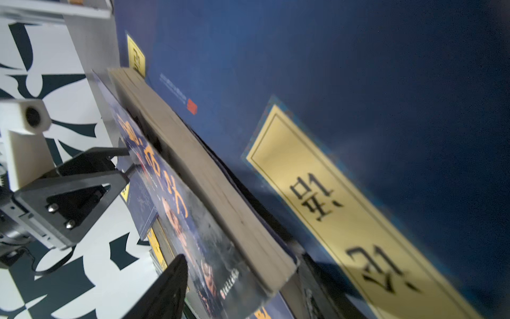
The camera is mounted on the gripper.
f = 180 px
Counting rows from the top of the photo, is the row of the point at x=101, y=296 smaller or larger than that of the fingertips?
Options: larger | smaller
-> larger
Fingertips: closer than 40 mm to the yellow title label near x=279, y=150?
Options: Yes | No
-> No
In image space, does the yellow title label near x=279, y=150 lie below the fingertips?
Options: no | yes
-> no
